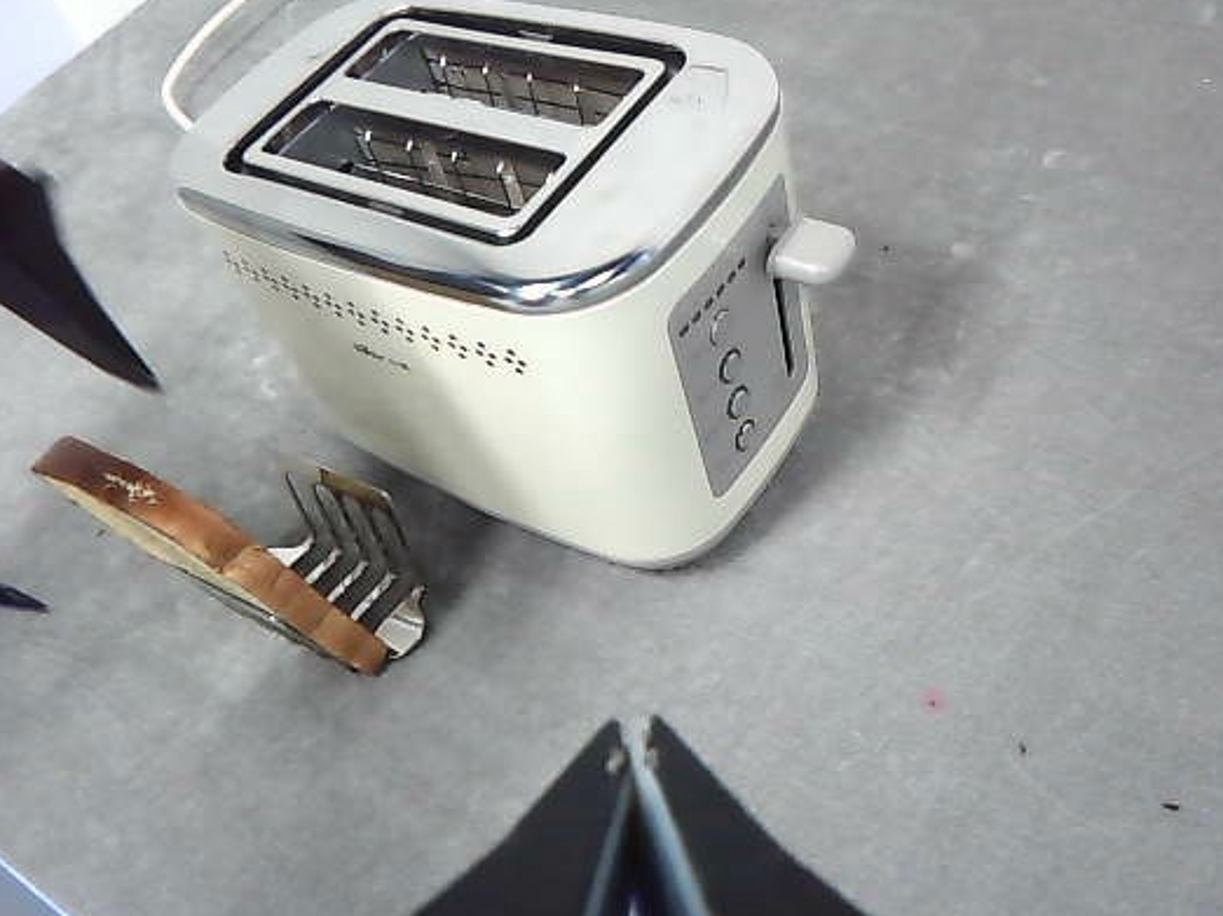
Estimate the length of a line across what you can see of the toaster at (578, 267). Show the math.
Physical span ≈ 27.8 cm
Opposite edges: (186, 137), (810, 345)
Span in pixels = sqrt((810 - 186)^2 + (345 - 137)^2) = 658 px
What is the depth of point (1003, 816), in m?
0.39
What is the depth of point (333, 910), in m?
0.43
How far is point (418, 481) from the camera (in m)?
0.55
